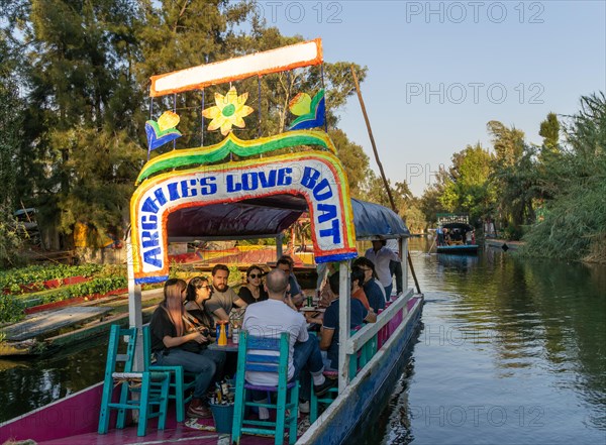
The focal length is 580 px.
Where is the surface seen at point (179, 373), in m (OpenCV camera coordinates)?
(-1.43, 1.75, 6.75)

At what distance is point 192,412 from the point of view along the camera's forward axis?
272 inches

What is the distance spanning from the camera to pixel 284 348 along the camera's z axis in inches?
220

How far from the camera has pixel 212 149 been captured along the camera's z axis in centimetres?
699

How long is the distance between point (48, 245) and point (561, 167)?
109 feet

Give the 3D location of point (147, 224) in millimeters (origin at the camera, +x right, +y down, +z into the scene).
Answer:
(-1855, 24, 6992)

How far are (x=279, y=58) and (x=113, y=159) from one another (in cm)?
2474

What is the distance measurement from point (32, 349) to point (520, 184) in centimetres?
4177

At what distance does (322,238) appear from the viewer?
659cm

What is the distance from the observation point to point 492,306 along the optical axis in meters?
19.5

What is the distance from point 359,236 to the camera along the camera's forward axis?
737 centimetres

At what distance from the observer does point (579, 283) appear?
79.7 feet

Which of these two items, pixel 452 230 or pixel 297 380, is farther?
pixel 452 230

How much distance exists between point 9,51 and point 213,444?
30.0 meters

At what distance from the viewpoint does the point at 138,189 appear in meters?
7.06

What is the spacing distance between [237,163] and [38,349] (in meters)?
7.76

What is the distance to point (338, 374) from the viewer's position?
6.92 metres

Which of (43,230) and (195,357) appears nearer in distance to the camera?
(195,357)

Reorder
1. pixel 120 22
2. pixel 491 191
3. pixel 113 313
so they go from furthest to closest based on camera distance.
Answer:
pixel 491 191
pixel 120 22
pixel 113 313

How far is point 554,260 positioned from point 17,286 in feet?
95.4

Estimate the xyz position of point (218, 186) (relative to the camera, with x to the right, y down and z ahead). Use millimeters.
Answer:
(-1003, -432, 6945)

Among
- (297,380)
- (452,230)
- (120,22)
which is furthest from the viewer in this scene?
(452,230)

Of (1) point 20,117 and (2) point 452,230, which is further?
(2) point 452,230
